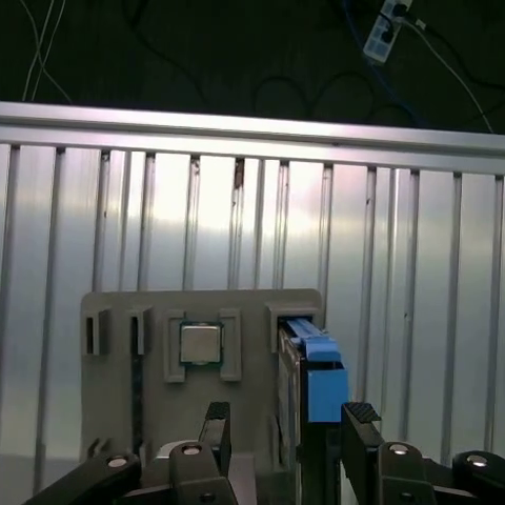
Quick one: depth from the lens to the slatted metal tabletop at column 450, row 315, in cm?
Roughly 37.6 cm from the viewpoint.

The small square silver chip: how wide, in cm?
Something like 3.3 cm.

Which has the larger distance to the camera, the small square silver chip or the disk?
I think the small square silver chip.

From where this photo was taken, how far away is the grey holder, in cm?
35.5 cm.

